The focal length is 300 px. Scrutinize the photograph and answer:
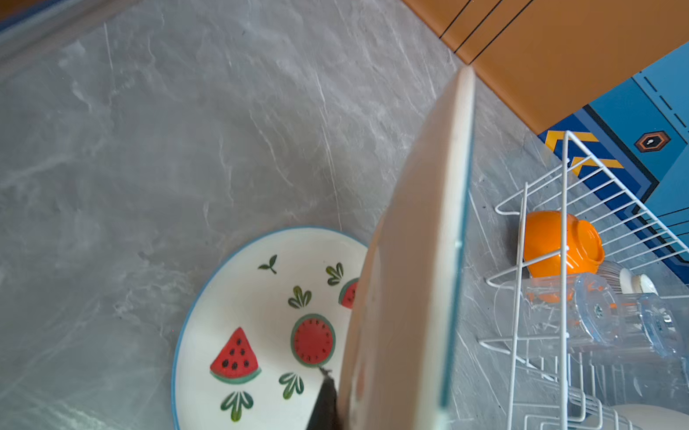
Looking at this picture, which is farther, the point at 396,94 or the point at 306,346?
the point at 396,94

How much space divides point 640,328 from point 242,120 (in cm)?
46.6

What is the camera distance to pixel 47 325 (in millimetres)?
193

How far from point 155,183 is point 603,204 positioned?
0.793 meters

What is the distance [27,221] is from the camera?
20.6 centimetres

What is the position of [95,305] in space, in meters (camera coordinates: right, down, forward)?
(-0.169, 0.058, 0.206)

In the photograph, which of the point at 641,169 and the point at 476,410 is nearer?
the point at 476,410

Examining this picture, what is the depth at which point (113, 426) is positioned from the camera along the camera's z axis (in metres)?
0.188

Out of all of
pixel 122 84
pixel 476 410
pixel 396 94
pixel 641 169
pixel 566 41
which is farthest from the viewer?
pixel 641 169

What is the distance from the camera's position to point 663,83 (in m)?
0.468

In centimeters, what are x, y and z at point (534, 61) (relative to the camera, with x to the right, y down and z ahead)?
(33.7, -25.4, 52.2)

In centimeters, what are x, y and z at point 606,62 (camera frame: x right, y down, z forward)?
(43.2, -23.4, 48.2)

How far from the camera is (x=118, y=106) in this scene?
25.7cm

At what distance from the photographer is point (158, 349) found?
0.210m

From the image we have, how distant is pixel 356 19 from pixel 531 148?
380 millimetres

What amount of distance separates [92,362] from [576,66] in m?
0.720

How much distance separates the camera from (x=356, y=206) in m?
0.327

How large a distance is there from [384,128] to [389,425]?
1.198 feet

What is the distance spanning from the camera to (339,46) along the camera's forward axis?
401 mm

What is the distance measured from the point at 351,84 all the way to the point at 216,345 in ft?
1.040

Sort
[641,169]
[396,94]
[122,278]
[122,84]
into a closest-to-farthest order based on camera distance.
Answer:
[122,278] < [122,84] < [396,94] < [641,169]

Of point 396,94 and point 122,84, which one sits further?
point 396,94

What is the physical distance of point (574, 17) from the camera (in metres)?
0.459
